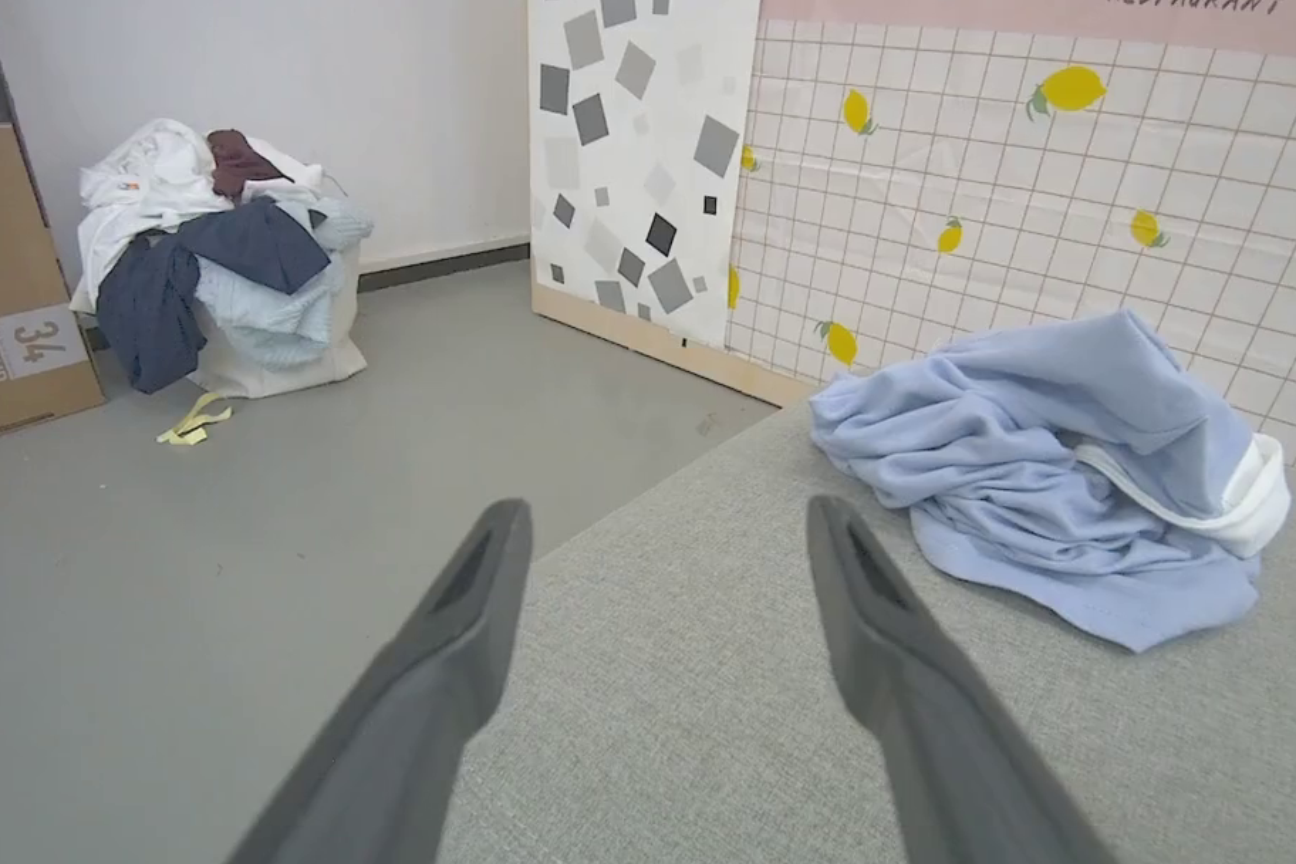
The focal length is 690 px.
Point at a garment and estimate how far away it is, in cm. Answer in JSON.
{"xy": [989, 434], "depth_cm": 31.0}
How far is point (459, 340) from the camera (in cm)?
155.4
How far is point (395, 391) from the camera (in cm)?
133.3
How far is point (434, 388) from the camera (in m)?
1.347
